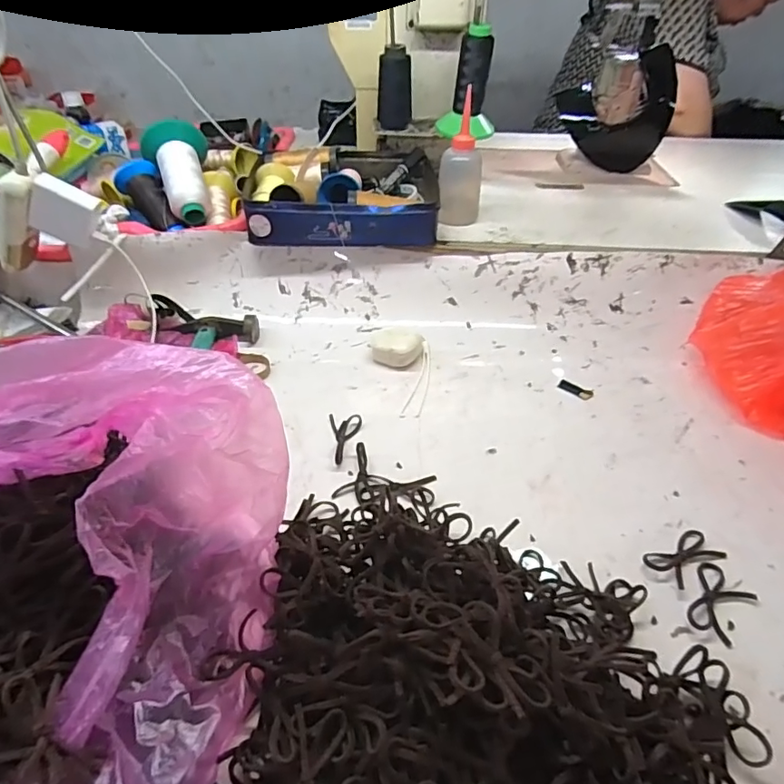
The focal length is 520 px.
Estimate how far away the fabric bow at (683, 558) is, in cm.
45.4
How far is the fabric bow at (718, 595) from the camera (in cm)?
42.5
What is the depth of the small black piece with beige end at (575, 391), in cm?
62.9
